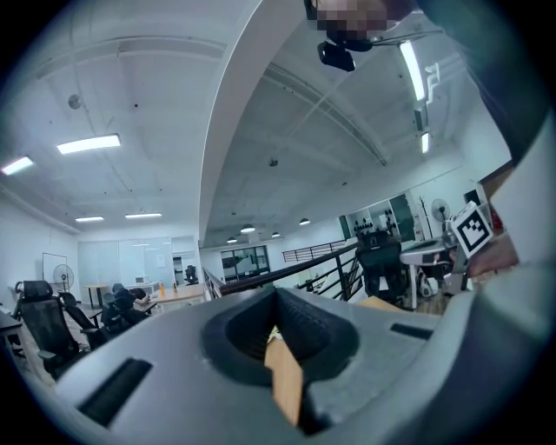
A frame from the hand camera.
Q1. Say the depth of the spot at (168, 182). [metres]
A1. 3.01

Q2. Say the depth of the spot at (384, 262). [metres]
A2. 1.16

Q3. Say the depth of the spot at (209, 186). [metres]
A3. 1.57

